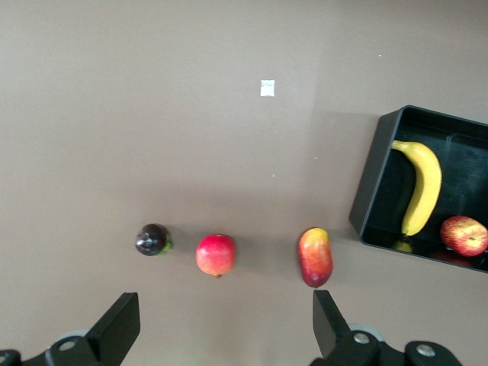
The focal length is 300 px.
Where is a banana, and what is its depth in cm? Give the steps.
Pixel: (417, 152)
Edges: (414, 142), (424, 226)
Apparent span = √((424 − 414)² + (226 − 142)²) = 85 px
Actual span ≈ 16.6 cm
Depth = focal length × actual span / apparent span = 300 × 16.6 / 85 = 58.6 cm
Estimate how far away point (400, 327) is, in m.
0.648
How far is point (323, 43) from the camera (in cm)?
54.1
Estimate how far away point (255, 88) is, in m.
0.559
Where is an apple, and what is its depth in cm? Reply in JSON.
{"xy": [463, 234], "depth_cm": 54.6}
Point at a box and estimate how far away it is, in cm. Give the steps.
Pixel: (458, 140)
Edges: (415, 255), (447, 115)
Apparent span = √((447 − 415)² + (255 − 115)²) = 144 px
Actual span ≈ 24.7 cm
Depth = focal length × actual span / apparent span = 300 × 24.7 / 144 = 51.5 cm
